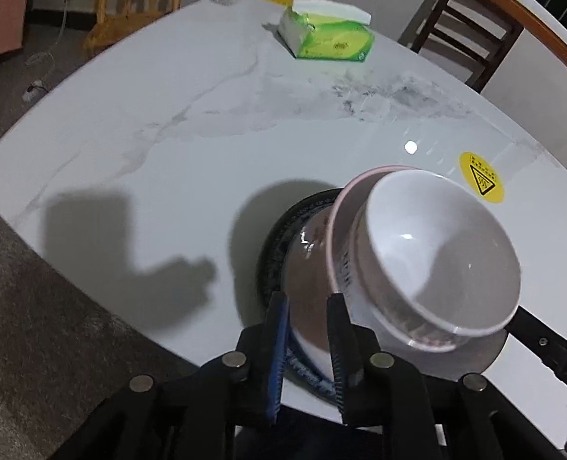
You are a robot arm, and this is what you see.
The image puts the white bowl located at (441, 254) at a depth of 191 millimetres.
The image puts the white marble tabletop located at (192, 154) at a depth of 284 millimetres.
The image puts the spot at (199, 270) at a depth of 234 millimetres.
The image puts the spot at (485, 142) at a depth of 445 millimetres.
The image puts the spot at (239, 386) at a depth of 72 millimetres.
